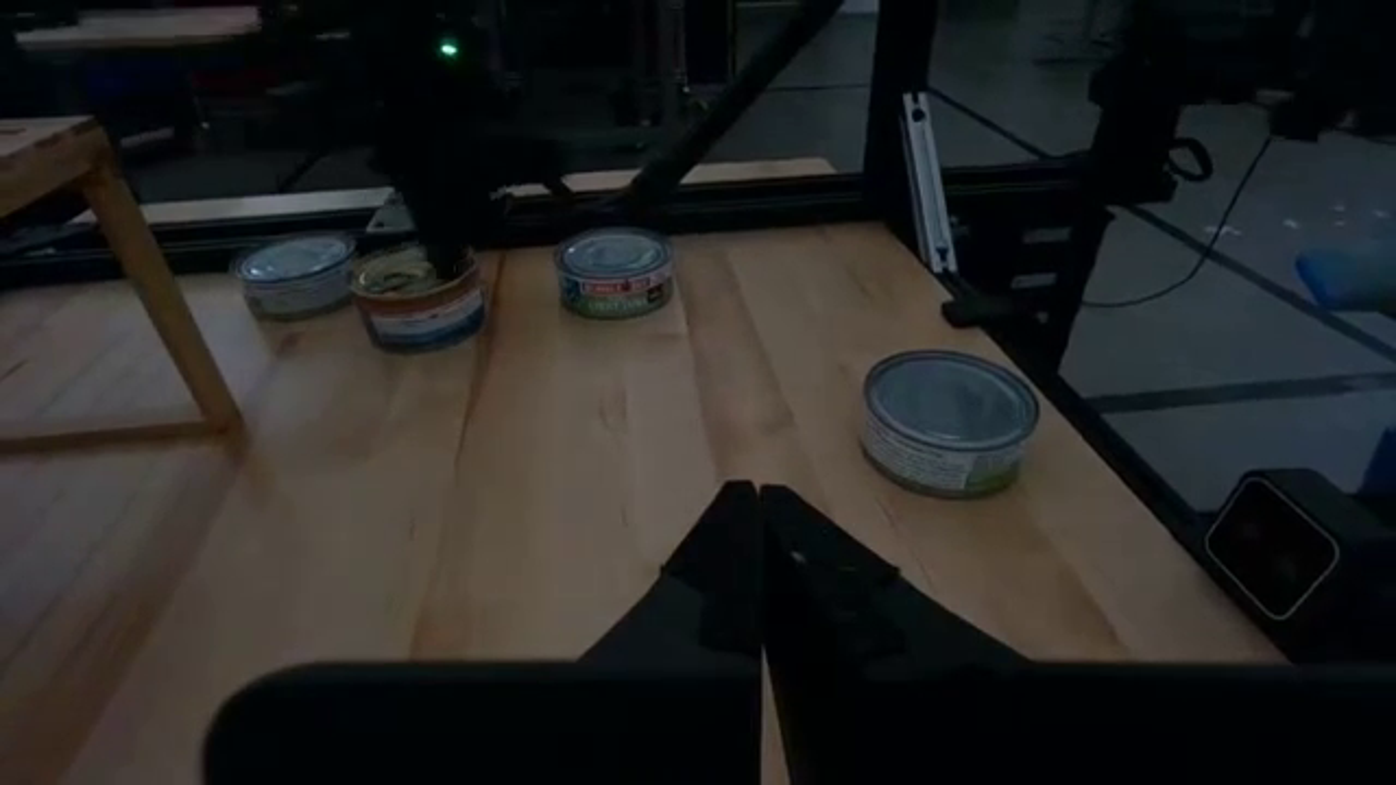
Question: Exceeds 50 millimetres in width: the silvery tin?
Answer: Yes

Question: Estimate the true distance between the silvery tin at pixel (x=947, y=419) and the shelf leg at pixel (x=151, y=284). [millimetres] Just the number.
Answer: 395

Question: How far is the silvery tin from where the picture was taken (millimetres)? Just the number.
Answer: 343

